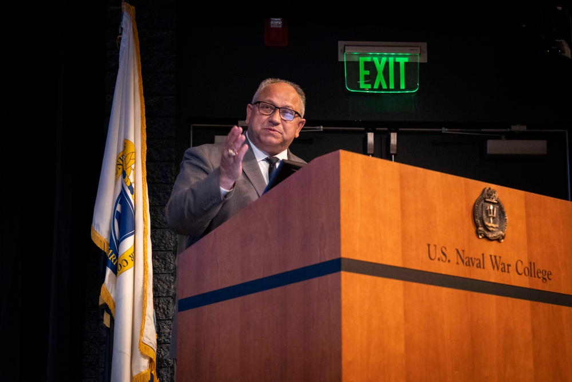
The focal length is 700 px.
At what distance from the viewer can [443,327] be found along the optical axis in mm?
1452

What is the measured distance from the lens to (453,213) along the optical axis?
1539 mm

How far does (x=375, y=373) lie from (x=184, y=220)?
36.1 inches

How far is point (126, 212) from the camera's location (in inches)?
136

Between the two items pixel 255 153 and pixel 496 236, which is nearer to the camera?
pixel 496 236

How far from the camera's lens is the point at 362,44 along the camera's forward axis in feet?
14.1

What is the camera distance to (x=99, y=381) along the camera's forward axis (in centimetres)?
371

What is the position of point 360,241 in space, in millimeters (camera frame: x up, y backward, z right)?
(-100, -1371, 147)

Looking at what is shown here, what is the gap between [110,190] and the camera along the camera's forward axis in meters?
3.50

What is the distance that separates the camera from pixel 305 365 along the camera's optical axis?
1.43 metres

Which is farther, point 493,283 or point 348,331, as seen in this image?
point 493,283

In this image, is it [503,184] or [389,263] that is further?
[503,184]

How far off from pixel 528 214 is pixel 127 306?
7.07ft

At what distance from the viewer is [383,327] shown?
1369 mm

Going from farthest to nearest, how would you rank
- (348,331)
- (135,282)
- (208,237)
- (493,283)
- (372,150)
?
(372,150) → (135,282) → (208,237) → (493,283) → (348,331)

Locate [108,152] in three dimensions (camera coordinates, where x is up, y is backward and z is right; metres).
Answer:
(0.19, -3.55, -0.90)

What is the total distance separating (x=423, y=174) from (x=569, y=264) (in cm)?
53

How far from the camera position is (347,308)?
1.32 m

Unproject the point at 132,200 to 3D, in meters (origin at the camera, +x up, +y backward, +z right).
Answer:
(-0.05, -3.50, -0.77)

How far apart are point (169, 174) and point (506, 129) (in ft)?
6.88

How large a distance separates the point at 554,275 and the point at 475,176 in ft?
8.96

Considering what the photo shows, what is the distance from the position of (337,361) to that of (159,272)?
8.82ft

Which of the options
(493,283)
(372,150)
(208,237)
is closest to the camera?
(493,283)
